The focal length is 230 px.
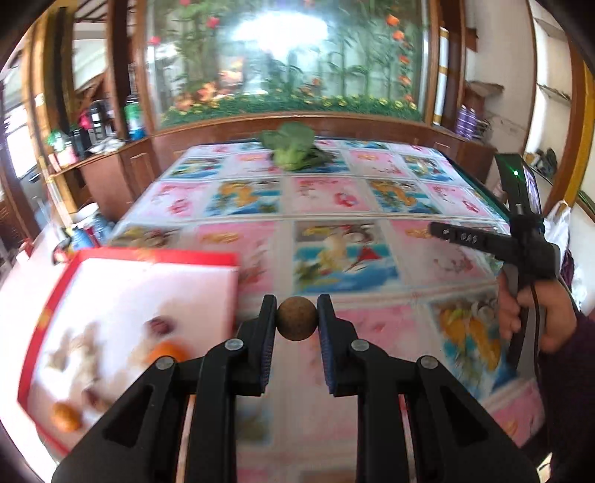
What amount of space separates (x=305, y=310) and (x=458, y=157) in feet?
5.069

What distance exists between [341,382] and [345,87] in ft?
4.619

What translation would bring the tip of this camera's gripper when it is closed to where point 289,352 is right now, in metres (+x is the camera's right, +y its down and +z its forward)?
(-0.005, 0.056, 0.048)

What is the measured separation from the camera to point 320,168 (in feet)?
1.501

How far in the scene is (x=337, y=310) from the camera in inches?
8.25

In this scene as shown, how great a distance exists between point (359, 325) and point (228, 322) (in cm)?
11.9

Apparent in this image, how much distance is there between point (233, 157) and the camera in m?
0.517

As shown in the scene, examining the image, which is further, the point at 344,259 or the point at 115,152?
the point at 115,152

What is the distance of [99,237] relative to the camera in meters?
1.096

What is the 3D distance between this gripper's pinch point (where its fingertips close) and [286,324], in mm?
29

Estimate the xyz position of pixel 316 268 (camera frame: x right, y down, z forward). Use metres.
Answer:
(0.024, 0.025, 0.252)

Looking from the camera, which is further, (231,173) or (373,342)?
(231,173)

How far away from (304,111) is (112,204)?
1.354 m

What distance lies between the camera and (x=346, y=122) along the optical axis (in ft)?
3.678

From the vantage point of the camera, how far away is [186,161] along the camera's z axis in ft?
1.656

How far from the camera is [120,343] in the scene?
16.0cm

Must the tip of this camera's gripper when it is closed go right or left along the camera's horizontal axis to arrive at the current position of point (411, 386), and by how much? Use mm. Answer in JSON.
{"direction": "right", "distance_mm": 39}

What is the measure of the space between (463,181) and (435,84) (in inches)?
41.13

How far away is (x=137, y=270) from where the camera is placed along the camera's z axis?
0.232 metres

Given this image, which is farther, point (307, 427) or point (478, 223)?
point (478, 223)

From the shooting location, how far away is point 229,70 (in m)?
0.937

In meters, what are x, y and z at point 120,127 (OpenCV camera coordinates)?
(-1.078, -0.729, 0.962)

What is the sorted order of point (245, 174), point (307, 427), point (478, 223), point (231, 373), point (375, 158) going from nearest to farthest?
point (231, 373)
point (307, 427)
point (478, 223)
point (245, 174)
point (375, 158)

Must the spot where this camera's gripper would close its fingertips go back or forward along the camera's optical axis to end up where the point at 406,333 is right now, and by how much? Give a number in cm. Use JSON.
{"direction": "forward", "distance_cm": 5.5}

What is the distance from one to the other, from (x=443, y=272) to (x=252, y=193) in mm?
318

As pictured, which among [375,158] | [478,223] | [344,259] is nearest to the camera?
[344,259]

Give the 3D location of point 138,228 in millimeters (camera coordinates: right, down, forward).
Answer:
(-248, -26, 302)
